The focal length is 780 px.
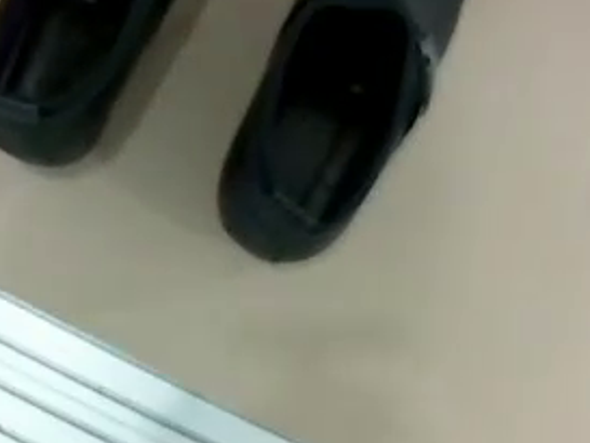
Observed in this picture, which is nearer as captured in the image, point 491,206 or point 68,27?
point 68,27

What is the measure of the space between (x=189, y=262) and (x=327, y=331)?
8.6cm

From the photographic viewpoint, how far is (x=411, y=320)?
44.2 cm

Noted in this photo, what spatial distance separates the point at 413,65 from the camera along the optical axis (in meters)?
0.361

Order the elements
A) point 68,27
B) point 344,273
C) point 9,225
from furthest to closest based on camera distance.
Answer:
point 344,273, point 9,225, point 68,27

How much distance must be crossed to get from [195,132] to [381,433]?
199 millimetres

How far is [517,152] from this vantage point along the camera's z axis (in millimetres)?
460

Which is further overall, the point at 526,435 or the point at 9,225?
the point at 526,435

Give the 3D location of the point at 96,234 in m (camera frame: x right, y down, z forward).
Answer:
(-0.107, 0.007, 0.416)

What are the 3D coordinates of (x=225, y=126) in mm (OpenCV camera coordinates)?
(-38, -53, 431)

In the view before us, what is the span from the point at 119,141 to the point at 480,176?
0.208m

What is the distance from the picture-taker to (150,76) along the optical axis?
0.426 meters

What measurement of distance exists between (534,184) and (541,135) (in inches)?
1.21

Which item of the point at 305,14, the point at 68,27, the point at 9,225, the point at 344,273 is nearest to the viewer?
the point at 305,14

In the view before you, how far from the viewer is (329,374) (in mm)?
433

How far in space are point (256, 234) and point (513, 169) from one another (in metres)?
0.179

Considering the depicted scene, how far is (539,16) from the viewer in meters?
0.468

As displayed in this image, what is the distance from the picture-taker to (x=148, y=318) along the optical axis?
418 mm

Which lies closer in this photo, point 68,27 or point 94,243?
point 68,27

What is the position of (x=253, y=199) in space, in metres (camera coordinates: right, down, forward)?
(-0.018, -0.010, 0.353)

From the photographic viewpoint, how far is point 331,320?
17.11 inches

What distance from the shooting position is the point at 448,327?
446mm

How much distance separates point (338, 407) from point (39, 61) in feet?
0.806
